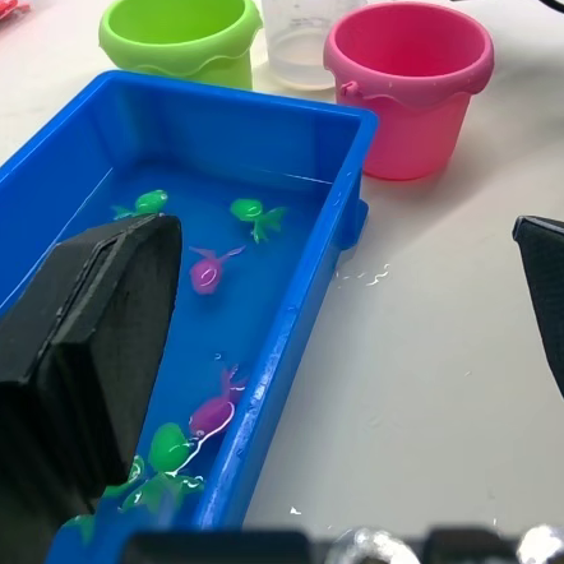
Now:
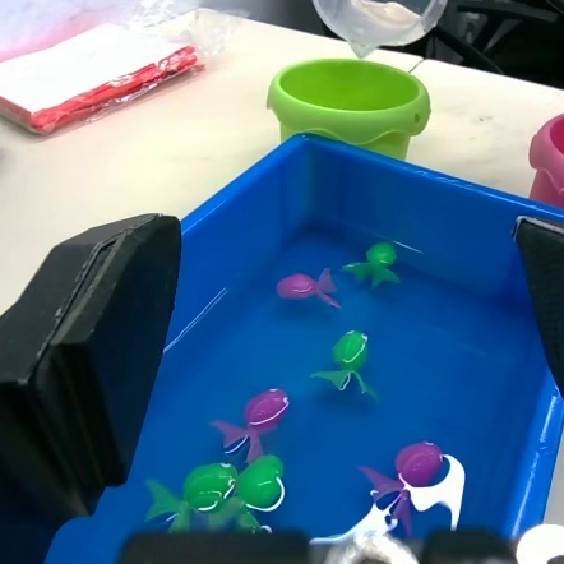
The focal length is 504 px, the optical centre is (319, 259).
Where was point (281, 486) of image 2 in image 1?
hidden
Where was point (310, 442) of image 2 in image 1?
hidden
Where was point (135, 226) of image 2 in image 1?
on the gripper
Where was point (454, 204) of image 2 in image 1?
[250, 117]
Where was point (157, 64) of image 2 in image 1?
out of view
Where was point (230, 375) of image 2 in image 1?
hidden
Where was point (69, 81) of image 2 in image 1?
out of view
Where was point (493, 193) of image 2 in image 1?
[278, 101]
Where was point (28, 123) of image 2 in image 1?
out of view
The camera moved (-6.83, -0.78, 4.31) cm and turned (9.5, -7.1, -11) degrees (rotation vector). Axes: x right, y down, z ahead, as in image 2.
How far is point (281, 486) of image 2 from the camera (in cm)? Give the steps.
In image 1: hidden, so can't triangulate
Depth: about 21.0 cm
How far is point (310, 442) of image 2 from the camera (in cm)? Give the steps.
In image 1: hidden, so can't triangulate
Depth: about 22.8 cm
